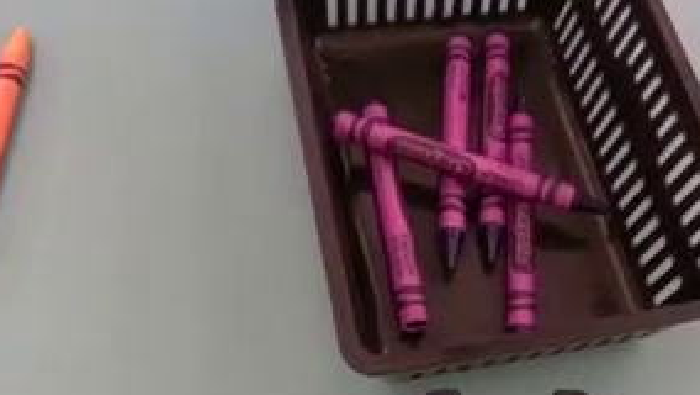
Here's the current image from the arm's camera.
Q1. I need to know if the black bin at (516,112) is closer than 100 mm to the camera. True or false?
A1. False.

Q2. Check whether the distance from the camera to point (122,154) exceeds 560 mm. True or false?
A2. False.

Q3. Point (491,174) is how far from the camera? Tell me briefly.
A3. Point (491,174) sits 250 mm from the camera.

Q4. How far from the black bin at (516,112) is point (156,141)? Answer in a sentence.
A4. The distance separating point (156,141) and the black bin at (516,112) is roughly 119 mm.

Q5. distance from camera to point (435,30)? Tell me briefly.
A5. The photo places point (435,30) at a depth of 295 mm.

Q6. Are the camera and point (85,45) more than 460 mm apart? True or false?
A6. False.

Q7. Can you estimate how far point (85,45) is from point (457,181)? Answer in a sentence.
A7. Point (85,45) lies at a distance from point (457,181) of about 135 mm.

